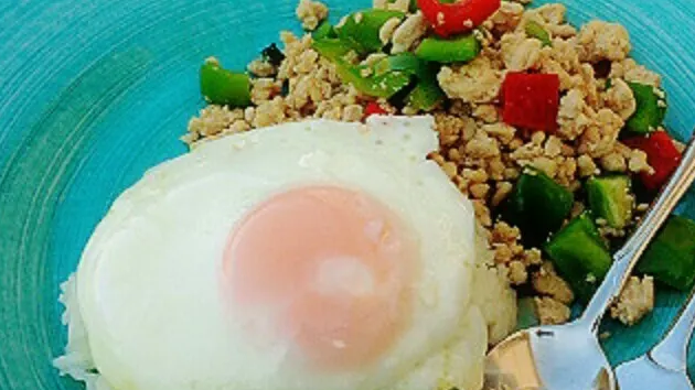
<question>Quick one: depth of the silver fork?</question>
<answer>46.8 cm</answer>
<question>Give me the range from the camera to the fried egg at [290, 279].</question>
<answer>44.8 cm</answer>
<question>Based on this photo, what's the distance between the silver fork at [664, 368] and the fried egg at [290, 279]?</question>
<answer>10.4 cm</answer>
